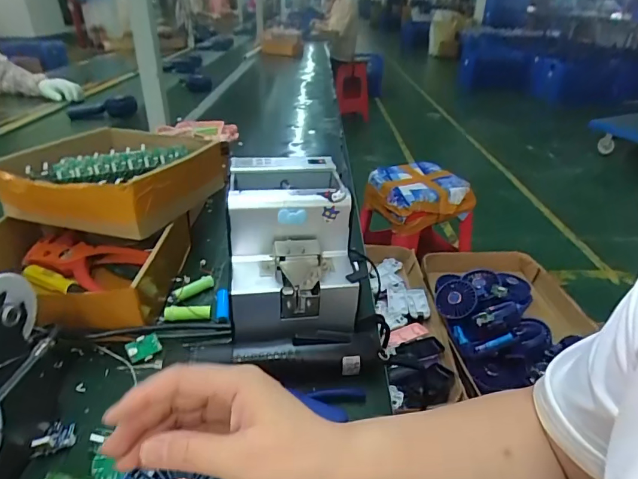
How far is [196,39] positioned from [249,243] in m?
2.48

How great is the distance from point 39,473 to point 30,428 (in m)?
0.04

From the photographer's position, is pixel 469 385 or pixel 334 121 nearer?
pixel 469 385

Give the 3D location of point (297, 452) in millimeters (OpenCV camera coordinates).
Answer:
(-12, 125, 248)

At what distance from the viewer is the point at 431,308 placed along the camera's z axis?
3.065 feet

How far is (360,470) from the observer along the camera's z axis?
26.2 cm

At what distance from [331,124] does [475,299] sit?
62.0 cm

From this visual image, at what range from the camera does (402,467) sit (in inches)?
10.86

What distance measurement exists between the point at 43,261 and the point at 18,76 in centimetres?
106.6

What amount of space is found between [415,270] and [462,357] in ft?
0.93

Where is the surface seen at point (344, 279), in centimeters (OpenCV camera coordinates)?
(2.4, 3.9, 40.8)

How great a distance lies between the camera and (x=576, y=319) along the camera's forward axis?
3.339 ft

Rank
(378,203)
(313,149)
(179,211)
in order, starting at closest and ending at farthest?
(179,211), (313,149), (378,203)

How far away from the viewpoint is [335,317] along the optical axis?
421 millimetres

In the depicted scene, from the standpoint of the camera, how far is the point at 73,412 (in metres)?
0.36

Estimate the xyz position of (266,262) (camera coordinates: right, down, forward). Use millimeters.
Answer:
(-53, 23, 425)

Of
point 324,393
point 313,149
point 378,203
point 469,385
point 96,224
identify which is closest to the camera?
point 324,393

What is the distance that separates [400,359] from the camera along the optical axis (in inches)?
32.21

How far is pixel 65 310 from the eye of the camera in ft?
1.33

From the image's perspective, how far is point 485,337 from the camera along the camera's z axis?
79.6 cm

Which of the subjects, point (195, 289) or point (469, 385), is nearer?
point (195, 289)

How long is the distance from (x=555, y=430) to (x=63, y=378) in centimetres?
42.1

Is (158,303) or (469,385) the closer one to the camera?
(158,303)
